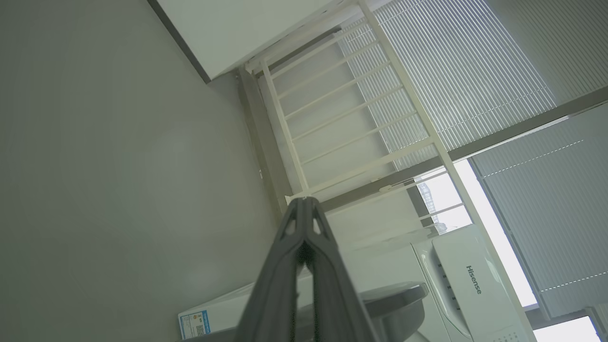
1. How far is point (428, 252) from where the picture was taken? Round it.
roughly 44 cm
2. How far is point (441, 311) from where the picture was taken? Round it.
roughly 42 cm
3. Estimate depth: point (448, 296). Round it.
roughly 43 cm
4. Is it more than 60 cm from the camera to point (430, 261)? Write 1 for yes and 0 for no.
0
